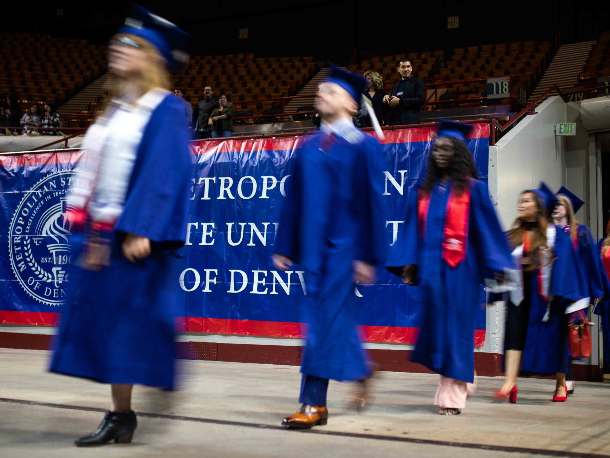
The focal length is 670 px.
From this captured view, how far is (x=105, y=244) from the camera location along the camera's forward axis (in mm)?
2186

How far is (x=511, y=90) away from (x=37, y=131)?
867 cm

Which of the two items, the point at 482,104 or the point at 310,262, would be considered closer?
the point at 310,262

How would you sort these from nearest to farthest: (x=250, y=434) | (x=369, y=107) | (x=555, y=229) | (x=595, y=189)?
(x=250, y=434) < (x=369, y=107) < (x=555, y=229) < (x=595, y=189)

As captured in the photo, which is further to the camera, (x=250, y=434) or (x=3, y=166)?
(x=3, y=166)

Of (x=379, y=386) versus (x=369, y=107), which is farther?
(x=379, y=386)

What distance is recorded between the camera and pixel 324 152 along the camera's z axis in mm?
3021

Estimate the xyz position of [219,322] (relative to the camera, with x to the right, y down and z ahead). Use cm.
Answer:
(-96, 106, 756)

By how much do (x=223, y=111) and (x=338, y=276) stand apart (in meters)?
7.20

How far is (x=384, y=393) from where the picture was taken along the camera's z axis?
4.55 m

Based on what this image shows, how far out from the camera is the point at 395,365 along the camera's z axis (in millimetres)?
6899

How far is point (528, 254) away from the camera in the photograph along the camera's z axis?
476cm

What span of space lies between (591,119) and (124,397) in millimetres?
8117

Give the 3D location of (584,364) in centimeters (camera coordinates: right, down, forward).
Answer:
(337, 163, 806)

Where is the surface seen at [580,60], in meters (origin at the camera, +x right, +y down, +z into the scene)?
(6.40, -3.90, 15.62)

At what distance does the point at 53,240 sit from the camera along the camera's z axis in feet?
27.7

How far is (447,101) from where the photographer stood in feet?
34.7

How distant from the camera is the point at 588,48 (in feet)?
53.4

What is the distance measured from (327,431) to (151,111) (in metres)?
1.44

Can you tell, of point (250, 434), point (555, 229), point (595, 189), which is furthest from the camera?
point (595, 189)

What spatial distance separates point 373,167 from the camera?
301 cm

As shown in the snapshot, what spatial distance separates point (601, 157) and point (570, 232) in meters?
5.28

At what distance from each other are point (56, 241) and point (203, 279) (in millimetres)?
2150
